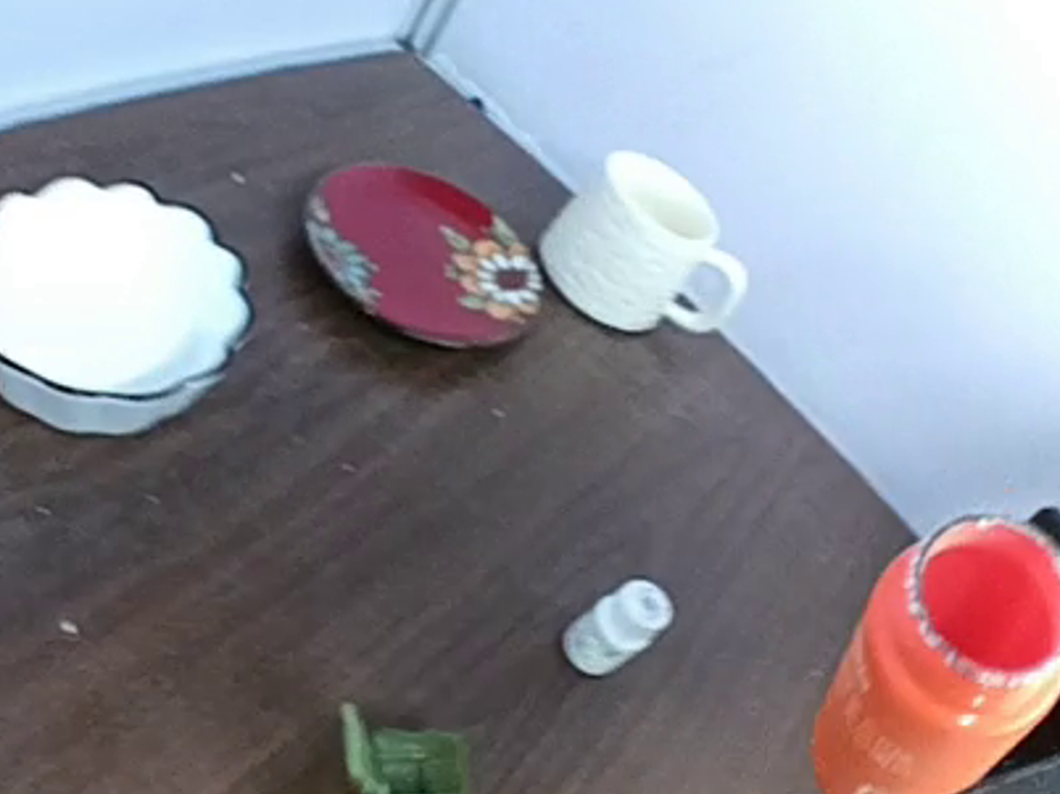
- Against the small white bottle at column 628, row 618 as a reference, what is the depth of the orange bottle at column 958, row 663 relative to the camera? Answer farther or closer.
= closer
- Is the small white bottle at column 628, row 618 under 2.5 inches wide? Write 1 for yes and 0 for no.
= 1
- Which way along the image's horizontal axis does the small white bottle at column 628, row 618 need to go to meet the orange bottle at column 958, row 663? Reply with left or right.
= right
